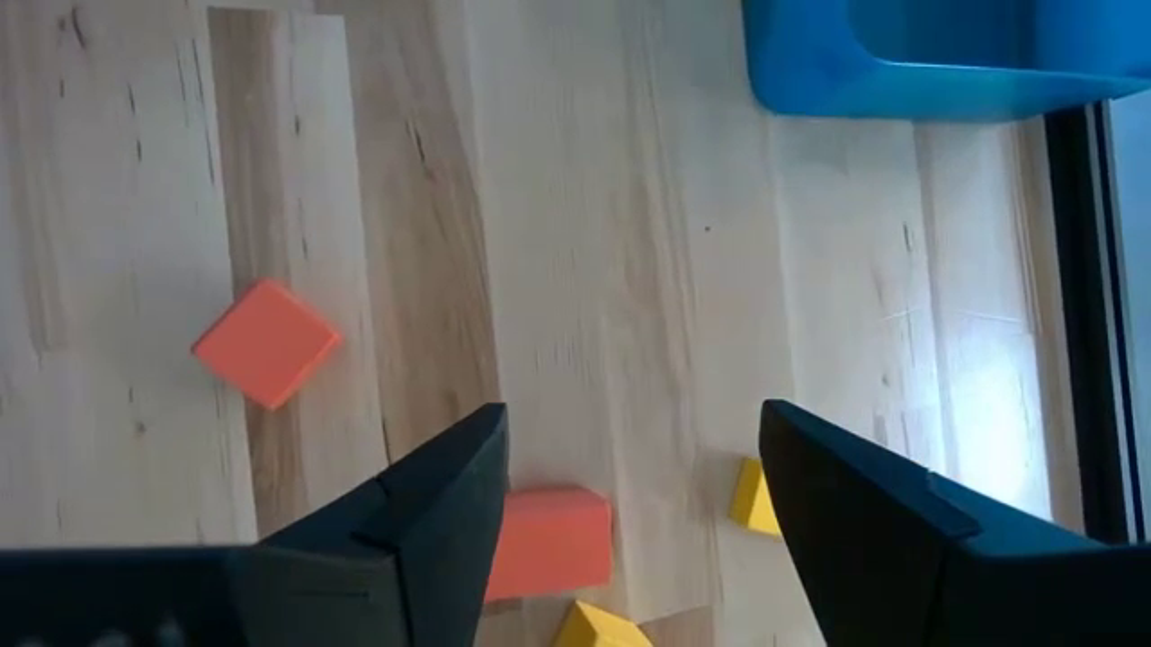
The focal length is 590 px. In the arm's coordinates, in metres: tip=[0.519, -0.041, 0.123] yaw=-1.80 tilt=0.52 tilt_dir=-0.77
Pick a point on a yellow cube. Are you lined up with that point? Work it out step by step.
Yellow cube: pixel (752, 511)
Spot straight below the gripper: (521, 395)
Gap right in the image ≈ 0.098 m
Gap up in the image ≈ -0.049 m
Image right, in the arm's axes = (cos(yaw), sin(yaw)) = (cos(-1.80), sin(-1.80)) = (-0.227, -0.974)
Image up, in the arm's axes = (-sin(yaw), cos(yaw)) = (0.974, -0.227)
Move = gap right × image right + gap up × image up = 0.098 × (-0.227, -0.974) + (-0.049) × (0.974, -0.227) = (-0.070, -0.084) m
New position = tip + move = (0.519, -0.041) + (-0.070, -0.084) = (0.449, -0.125) m
Distance to move = √((-0.070)² + (-0.084)²) = 0.109 m
Lined up (within 0.02 m)? 0.109 ≥ 0.02, so no
